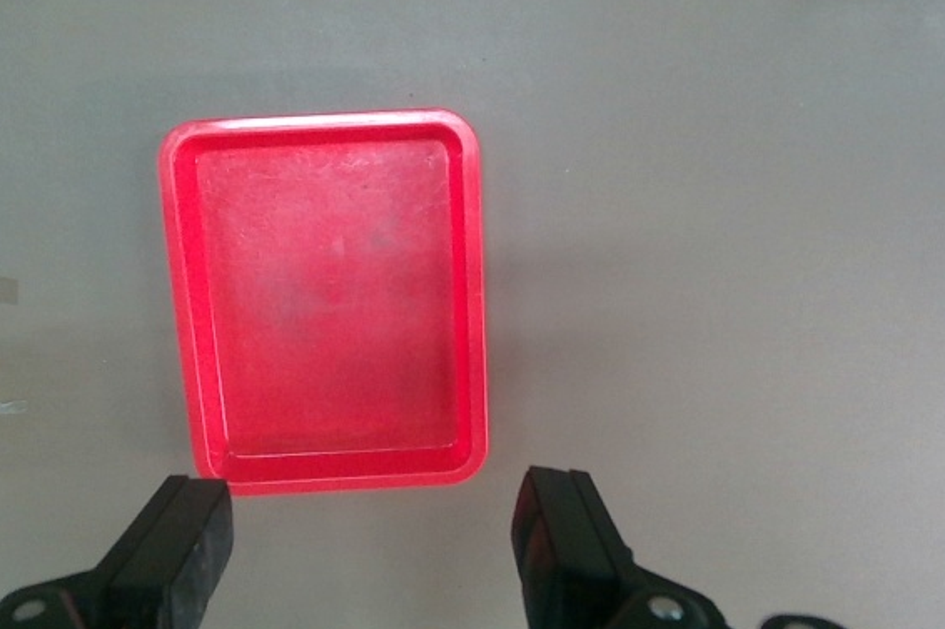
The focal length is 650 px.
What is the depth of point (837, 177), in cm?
57.2
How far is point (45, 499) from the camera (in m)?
0.615
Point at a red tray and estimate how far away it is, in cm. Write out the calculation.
Position in the image: (324, 232)
Opposite edges: (316, 115), (335, 488)
Apparent size = sqrt((335 - 316)**2 + (488 - 115)**2) = 373 px
Actual size ~ 33.1 cm
Distance from the camera = focal length * actual size / apparent size = 650 * 33.1 / 373 = 57.7 cm
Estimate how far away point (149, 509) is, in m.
0.209
